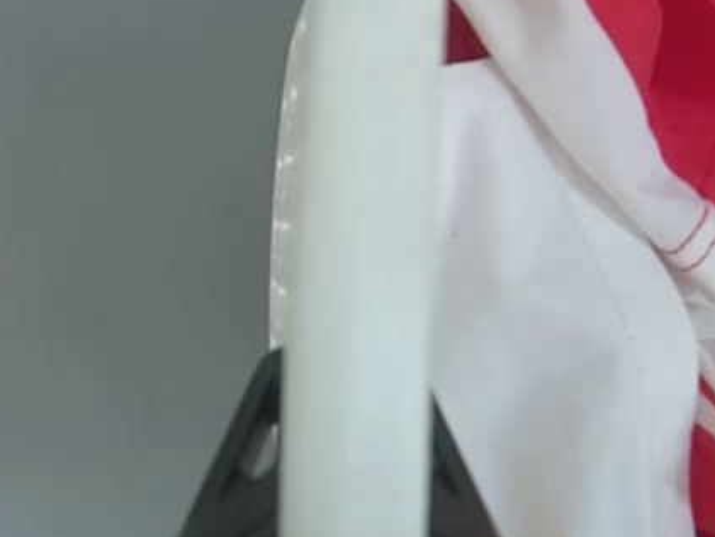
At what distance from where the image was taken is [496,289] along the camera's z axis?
0.166m

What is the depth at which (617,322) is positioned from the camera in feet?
0.547

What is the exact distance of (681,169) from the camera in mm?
198

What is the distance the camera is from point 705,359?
17.5 cm

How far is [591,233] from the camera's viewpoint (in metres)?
0.172

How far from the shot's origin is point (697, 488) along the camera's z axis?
175 mm

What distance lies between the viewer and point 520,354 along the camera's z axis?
0.167 m

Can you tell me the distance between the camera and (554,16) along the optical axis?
166 mm
